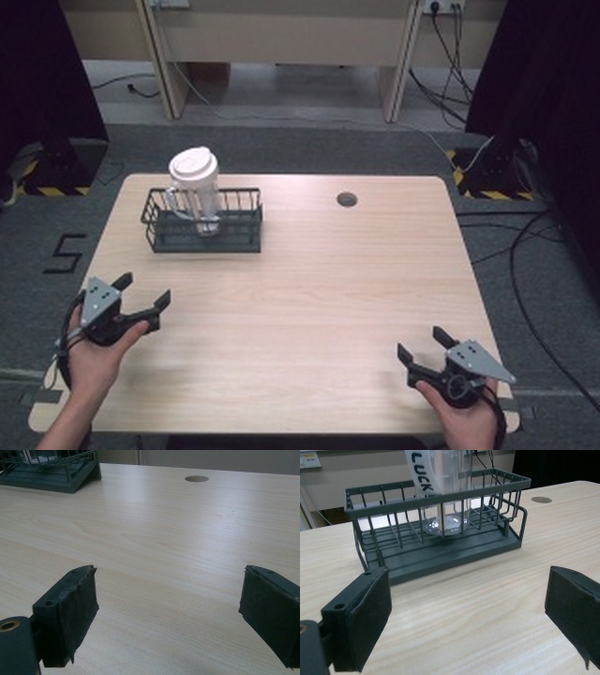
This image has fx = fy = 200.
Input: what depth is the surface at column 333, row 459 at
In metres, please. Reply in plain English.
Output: Judging by eye, the surface at column 333, row 459 is 1.248m from the camera.
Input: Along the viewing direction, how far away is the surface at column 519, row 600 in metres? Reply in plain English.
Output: The distance from the camera to the surface at column 519, row 600 is 0.237m.
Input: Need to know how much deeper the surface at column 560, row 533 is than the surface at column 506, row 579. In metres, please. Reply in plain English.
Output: Subtracting the depth of the surface at column 506, row 579 from that of the surface at column 560, row 533 gives 0.102m.
